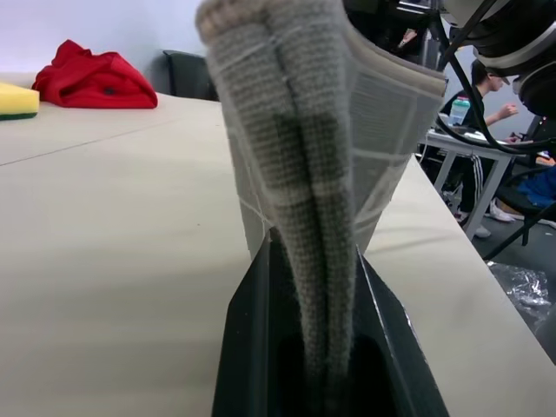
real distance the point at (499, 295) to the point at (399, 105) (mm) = 229
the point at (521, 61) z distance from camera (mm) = 256
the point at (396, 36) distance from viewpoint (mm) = 216
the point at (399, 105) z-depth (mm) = 99
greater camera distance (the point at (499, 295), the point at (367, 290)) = point at (499, 295)
